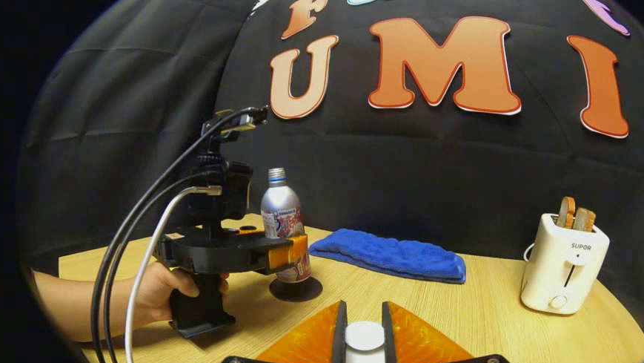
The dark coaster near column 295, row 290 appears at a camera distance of 0.382 m.
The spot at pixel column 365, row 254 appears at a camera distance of 0.482 m.
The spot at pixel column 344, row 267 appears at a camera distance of 0.484 m.
